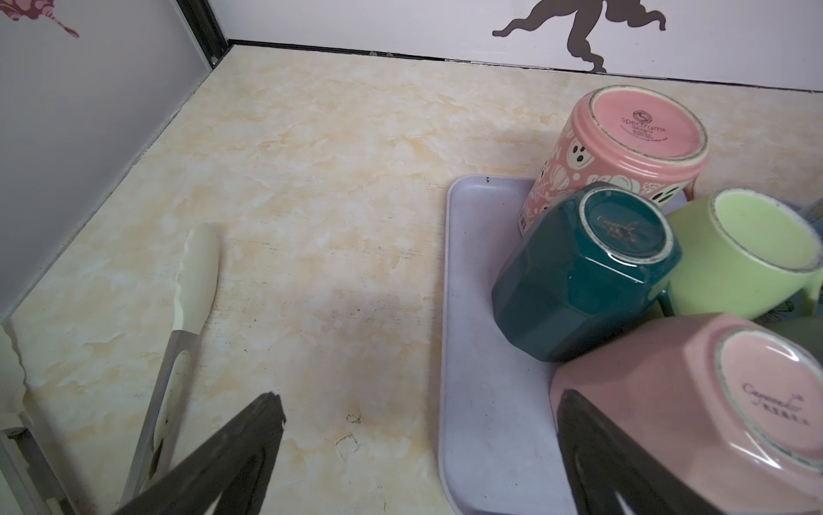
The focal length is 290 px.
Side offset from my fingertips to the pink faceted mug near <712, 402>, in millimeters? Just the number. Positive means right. +114
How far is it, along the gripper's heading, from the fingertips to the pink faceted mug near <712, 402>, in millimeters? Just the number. 10
